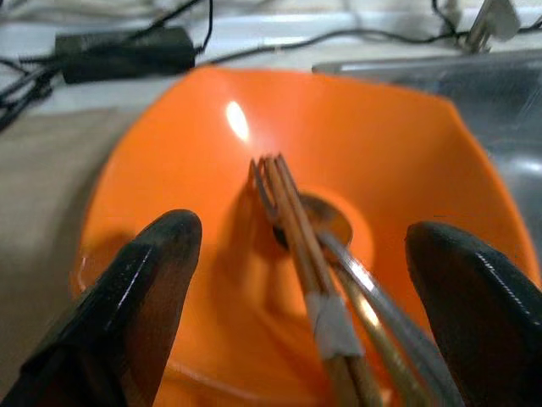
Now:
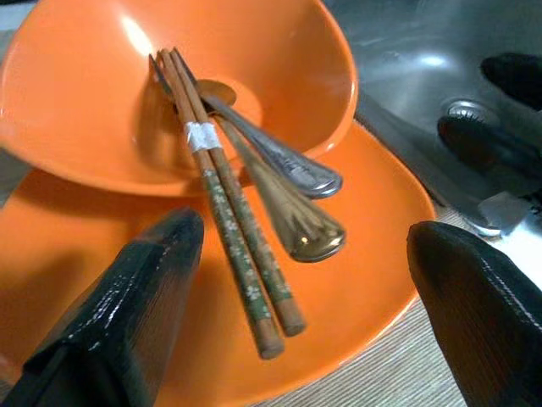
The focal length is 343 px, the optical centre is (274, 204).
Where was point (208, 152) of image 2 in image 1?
[346, 360]
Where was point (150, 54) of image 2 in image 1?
[252, 158]
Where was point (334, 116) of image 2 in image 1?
hidden
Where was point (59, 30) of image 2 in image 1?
[163, 129]
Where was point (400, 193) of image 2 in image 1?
out of view
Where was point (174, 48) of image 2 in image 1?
[280, 153]
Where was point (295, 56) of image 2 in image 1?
[425, 182]
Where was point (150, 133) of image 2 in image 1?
[240, 257]
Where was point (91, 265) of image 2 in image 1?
out of view
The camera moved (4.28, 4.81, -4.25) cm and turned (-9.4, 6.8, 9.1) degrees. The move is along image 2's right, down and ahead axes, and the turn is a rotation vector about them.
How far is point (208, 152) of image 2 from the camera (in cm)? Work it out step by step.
Same point in image 1: (346, 360)
Lens distortion: small
With the camera's turn undone = (346, 360) rotated by (9.4, -6.8, -9.1) degrees = (319, 285)
Shift in y = 285 - 152 = 133 px
Pixels from centre = 285 - 204 = 81 px
Depth = (focal length × move down - pixels from centre × move ahead) / shift = (343 × 4.81 - 81 × (-4.25)) / 133 = (1649.83 - (-344.25)) / 133 = 1994.08 / 133 = 15.0 cm
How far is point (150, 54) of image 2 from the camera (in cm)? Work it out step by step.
Same point in image 1: (252, 158)
Lens distortion: small
With the camera's turn undone = (252, 158) rotated by (9.4, -6.8, -9.1) degrees = (197, 105)
Shift in y = 105 - 54 = 51 px
Pixels from centre = 105 - 204 = -99 px
Depth = (focal length × move down - pixels from centre × move ahead) / shift = (343 × 4.81 - (-99) × (-4.25)) / 51 = (1649.83 - 420.75) / 51 = 1229.08 / 51 = 24.1 cm
